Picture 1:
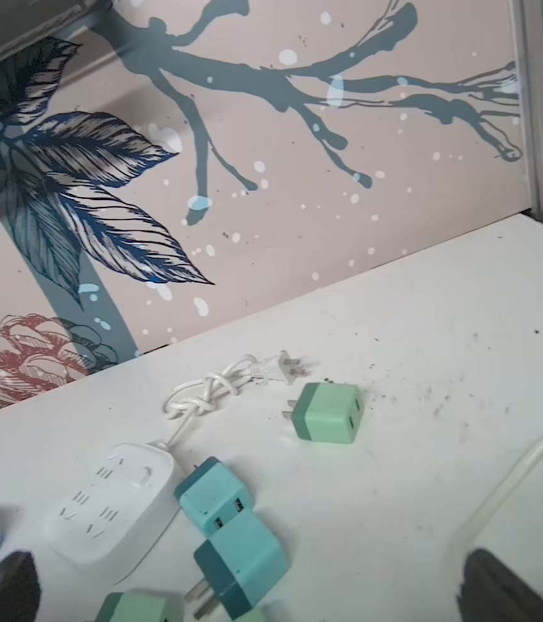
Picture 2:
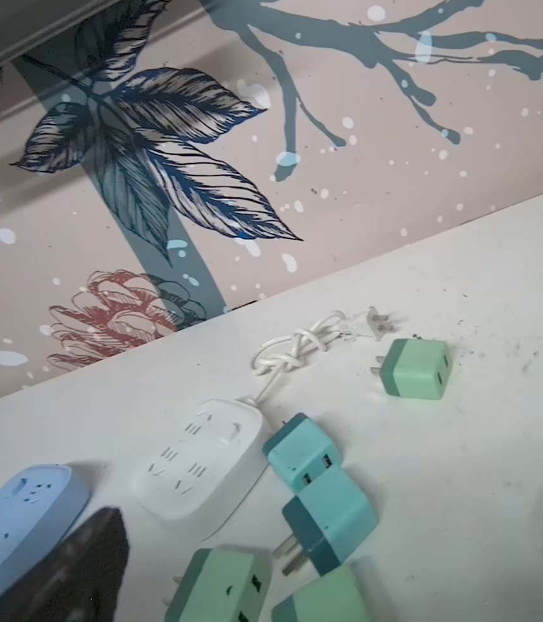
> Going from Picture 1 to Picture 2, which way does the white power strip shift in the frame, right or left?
right
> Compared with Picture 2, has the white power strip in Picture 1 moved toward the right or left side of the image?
left
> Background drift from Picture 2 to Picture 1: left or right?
left
